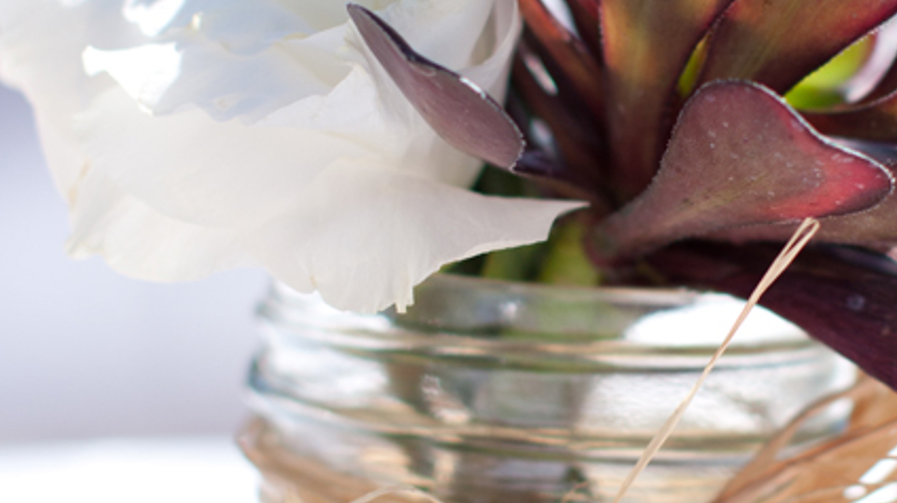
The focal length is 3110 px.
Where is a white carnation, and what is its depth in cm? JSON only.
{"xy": [254, 39], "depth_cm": 41.2}
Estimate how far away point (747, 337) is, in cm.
46.1
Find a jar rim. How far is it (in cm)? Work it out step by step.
Position in the image: (551, 318)
Edges: (263, 309), (821, 347)
Size in pixels = sqrt((821 - 263)^2 + (347 - 309)^2) = 559 px
Physical size ≈ 8.1 cm
Depth = focal length * physical size / size in pixels = 3110 * 8.1 / 559 = 45.1 cm
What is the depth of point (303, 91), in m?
0.404
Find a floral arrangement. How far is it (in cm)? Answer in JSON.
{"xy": [584, 36], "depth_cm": 43.4}
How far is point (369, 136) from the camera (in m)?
0.404
